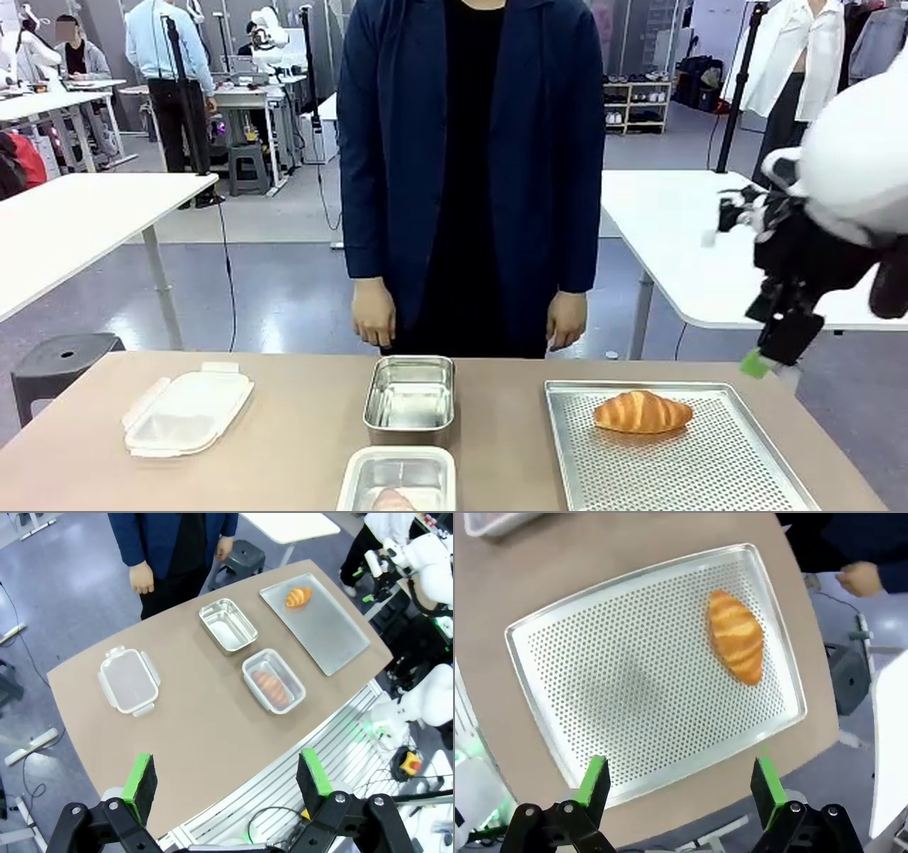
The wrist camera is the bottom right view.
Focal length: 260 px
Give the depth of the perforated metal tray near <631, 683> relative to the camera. 14.0 inches.
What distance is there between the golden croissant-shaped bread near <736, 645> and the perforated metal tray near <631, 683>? 6.1 inches.
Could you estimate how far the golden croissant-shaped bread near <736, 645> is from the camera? 13.3 inches.
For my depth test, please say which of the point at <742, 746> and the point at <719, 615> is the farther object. The point at <742, 746>.
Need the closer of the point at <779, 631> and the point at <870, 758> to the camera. The point at <779, 631>.
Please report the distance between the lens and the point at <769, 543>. 14.8 inches.
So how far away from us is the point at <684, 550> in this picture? 13.8 inches.
